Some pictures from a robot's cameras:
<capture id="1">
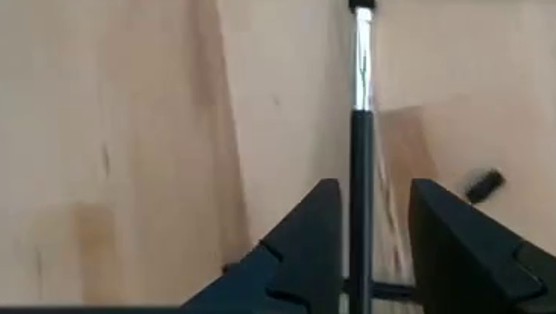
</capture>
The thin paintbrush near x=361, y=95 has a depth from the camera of 137mm.
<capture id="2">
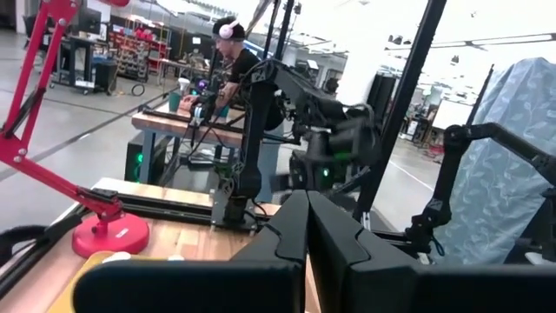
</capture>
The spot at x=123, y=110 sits 4565mm from the camera.
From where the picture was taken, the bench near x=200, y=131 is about 1729mm away.
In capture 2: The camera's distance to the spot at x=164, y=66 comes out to 5200mm.
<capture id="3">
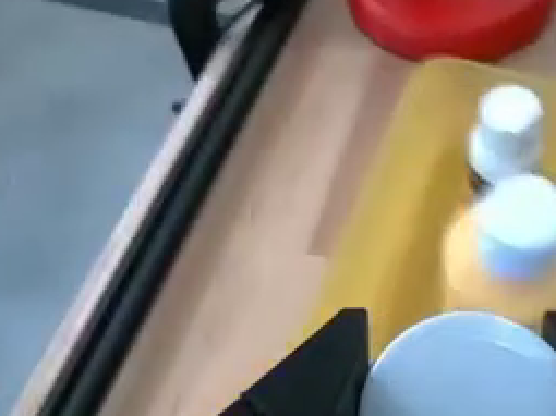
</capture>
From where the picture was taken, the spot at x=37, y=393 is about 372mm away.
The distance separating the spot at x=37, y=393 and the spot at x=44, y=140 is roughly 1311mm.
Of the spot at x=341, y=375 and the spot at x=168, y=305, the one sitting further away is the spot at x=168, y=305.
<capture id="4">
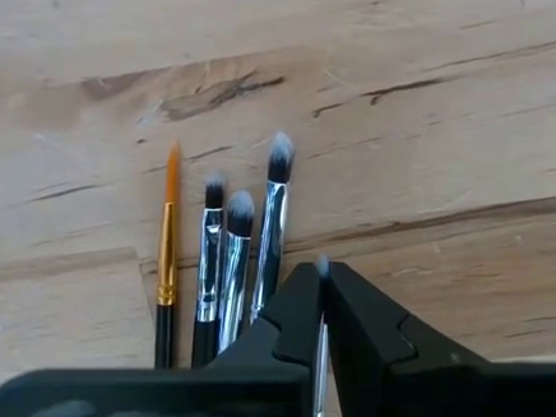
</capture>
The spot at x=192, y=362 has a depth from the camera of 116mm.
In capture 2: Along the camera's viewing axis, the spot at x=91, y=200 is 549mm out.
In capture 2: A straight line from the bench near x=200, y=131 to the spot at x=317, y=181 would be 1381mm long.
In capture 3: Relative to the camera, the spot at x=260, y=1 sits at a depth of 476mm.
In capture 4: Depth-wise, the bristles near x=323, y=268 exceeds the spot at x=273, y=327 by 31mm.
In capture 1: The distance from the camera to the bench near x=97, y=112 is 160mm.
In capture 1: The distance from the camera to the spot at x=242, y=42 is 148mm.
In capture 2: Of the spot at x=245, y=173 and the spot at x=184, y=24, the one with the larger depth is the spot at x=184, y=24.
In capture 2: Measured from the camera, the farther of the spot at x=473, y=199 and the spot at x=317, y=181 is the spot at x=473, y=199.
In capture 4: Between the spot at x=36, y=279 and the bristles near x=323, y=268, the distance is 80mm.
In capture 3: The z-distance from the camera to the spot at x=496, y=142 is 304mm.
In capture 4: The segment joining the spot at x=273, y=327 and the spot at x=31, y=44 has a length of 89mm.
